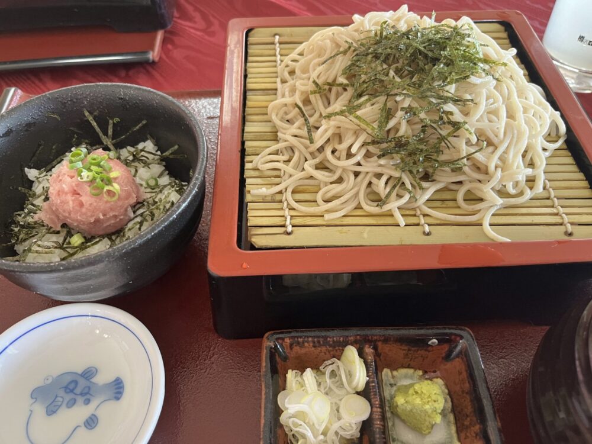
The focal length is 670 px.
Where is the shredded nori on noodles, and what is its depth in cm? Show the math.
Pixel: (418, 81)
Opposite edges: (380, 206), (423, 28)
Size in pixels = √((423 − 380)² + (206 − 28)²) = 183 px
Physical size ≈ 11.1 cm
Depth = focal length × physical size ÷ size in pixels = 670 × 11.1 ÷ 183 = 40.6 cm
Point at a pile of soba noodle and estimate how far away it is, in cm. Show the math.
Pixel: (360, 164)
Opposite edges: (273, 122), (559, 143)
Size in pixels = √((559 − 273)² + (143 − 122)²) = 287 px
Physical size ≈ 17.6 cm
Depth = focal length × physical size ÷ size in pixels = 670 × 17.6 ÷ 287 = 41.1 cm
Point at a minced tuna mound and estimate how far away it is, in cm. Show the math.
Pixel: (89, 205)
Opposite edges: (43, 205), (142, 197)
Size in pixels = √((142 − 43)² + (205 − 197)²) = 99 px
Physical size ≈ 5.7 cm
Depth = focal length × physical size ÷ size in pixels = 670 × 5.7 ÷ 99 = 38.6 cm
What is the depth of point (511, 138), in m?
0.41
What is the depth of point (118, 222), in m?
0.39
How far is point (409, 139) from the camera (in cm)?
40.3
